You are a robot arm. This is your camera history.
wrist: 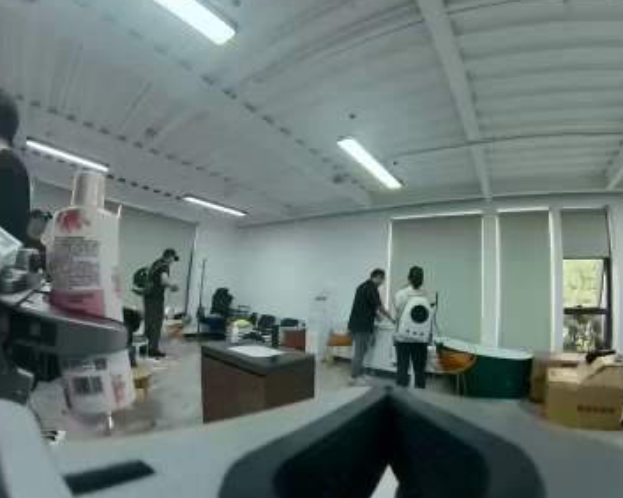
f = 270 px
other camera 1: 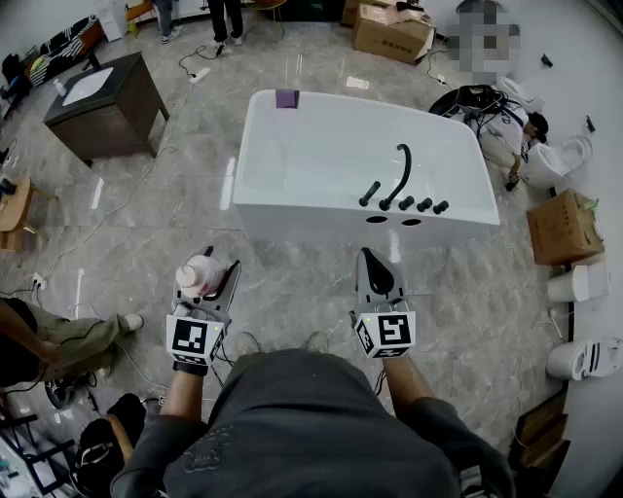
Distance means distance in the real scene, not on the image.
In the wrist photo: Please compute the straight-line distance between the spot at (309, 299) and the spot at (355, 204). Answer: approx. 1.91 m
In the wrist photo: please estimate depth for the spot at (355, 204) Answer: approx. 4.46 m
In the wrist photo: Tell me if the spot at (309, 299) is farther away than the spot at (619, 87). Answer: yes
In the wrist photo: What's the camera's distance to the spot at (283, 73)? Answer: approx. 1.98 m
